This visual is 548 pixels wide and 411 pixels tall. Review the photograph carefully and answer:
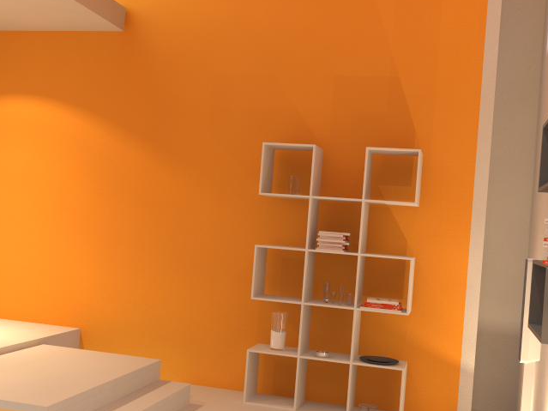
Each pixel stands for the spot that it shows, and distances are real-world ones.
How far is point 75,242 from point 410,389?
3081 millimetres

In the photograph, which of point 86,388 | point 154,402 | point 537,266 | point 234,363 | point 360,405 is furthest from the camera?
point 234,363

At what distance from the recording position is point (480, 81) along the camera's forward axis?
5860mm

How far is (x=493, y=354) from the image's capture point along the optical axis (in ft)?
20.4

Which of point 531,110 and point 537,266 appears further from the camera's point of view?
point 531,110

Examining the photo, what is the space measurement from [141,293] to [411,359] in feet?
7.51

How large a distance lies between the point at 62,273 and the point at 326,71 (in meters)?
2.86

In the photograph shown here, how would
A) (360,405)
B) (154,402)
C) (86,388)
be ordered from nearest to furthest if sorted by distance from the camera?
(86,388) → (154,402) → (360,405)

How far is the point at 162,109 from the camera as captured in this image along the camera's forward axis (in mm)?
6446

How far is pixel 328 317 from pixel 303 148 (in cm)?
135

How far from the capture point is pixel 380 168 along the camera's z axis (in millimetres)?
6002

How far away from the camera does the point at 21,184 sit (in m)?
6.73

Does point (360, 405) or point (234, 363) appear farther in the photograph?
point (234, 363)

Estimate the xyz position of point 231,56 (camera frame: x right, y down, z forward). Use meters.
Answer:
(-0.36, -1.24, 6.32)

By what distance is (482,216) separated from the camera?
19.1ft

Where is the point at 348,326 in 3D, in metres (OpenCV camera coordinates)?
(0.59, 0.95, 6.01)

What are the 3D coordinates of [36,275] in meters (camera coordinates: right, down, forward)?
(-2.11, 0.62, 6.66)

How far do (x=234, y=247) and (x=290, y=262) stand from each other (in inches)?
19.1

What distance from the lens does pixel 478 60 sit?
5869mm

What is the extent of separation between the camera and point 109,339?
6474 mm

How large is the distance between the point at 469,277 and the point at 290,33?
7.85ft

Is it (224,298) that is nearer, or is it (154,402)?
(154,402)

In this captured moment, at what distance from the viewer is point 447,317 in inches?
230
